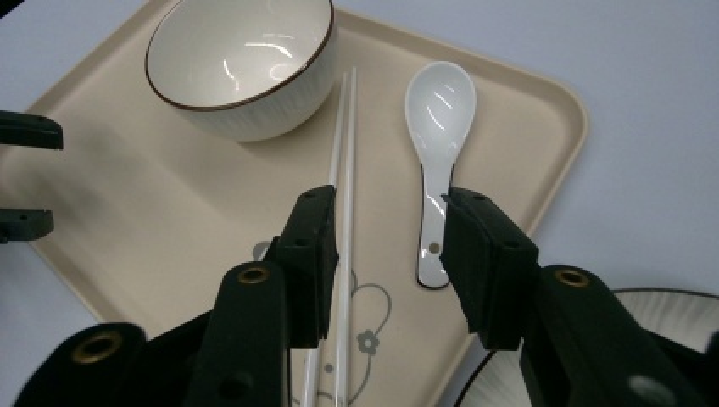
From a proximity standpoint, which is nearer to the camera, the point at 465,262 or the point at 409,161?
the point at 465,262

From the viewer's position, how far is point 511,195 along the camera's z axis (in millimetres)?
206

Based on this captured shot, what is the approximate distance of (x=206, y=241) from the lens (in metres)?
0.232

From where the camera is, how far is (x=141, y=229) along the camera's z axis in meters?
0.245

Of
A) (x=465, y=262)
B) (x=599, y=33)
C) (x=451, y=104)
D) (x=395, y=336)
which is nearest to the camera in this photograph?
(x=465, y=262)

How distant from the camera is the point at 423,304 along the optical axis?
19.0 cm

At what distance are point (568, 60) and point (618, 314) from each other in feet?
0.756

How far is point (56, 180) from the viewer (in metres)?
0.279

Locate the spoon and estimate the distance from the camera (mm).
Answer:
(434,144), 217 mm

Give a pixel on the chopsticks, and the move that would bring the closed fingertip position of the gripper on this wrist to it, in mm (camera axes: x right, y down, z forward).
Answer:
(350,172), offset (-14, -28, 117)

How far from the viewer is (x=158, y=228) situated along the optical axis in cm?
24.3

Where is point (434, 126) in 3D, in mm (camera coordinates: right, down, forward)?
(46, -47, 220)

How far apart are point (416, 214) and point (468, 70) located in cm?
10.9

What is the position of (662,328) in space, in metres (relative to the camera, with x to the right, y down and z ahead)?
(0.129, 0.052, 0.155)

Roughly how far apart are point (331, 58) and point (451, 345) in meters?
0.165

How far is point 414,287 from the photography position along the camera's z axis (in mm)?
195

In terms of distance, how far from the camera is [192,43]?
240 mm

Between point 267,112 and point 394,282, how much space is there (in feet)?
0.373

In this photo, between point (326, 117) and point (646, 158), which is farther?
point (326, 117)
